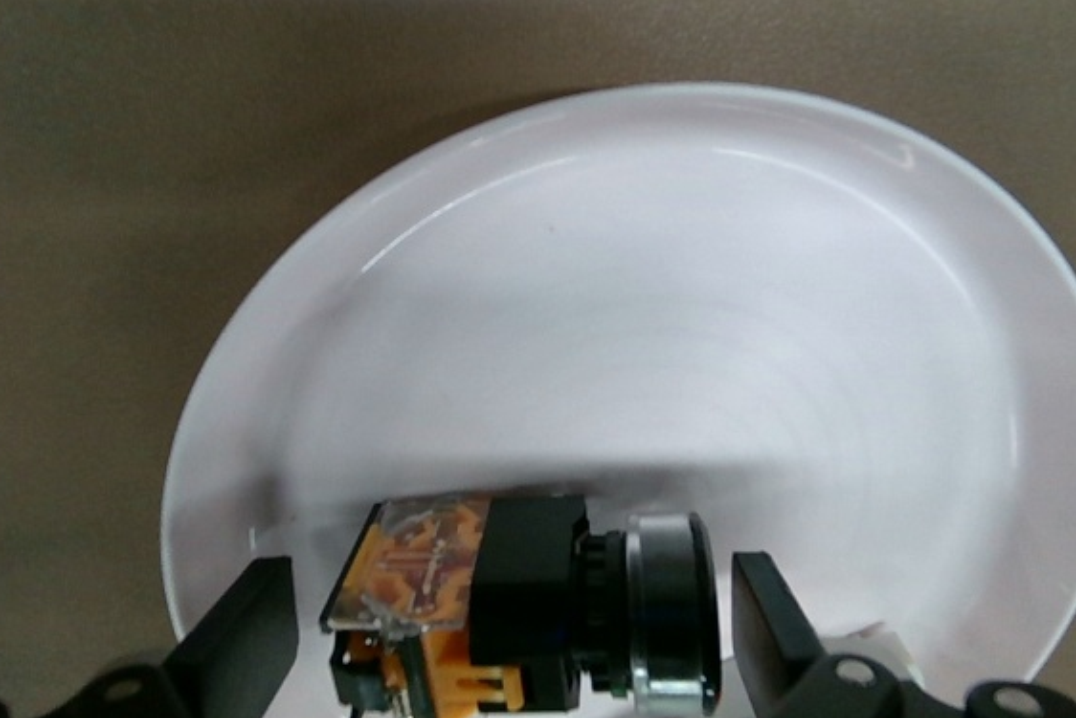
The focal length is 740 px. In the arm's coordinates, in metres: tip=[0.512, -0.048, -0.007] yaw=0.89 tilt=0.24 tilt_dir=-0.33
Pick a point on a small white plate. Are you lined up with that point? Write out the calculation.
Small white plate: pixel (745, 305)
Going straight down, the gripper lands at: (512, 567)
Offset right in the picture ~ 0.046 m
Offset up in the picture ~ 0.062 m
Picture right, in the arm's axes = (cos(yaw), sin(yaw)) = (cos(0.89), sin(0.89)) = (0.629, 0.777)
Picture up, in the arm's axes = (-sin(yaw), cos(yaw)) = (-0.777, 0.629)
Move = offset right * picture right + offset up * picture up = 0.046 * (0.629, 0.777) + 0.062 * (-0.777, 0.629) = (-0.019, 0.075) m
Target = tip + move = (0.512, -0.048) + (-0.019, 0.075) = (0.493, 0.027) m
Length of the move = sqrt((-0.019)**2 + 0.075**2) = 0.077 m
Lined up (within 0.02 m)? 0.077 >= 0.02, so no
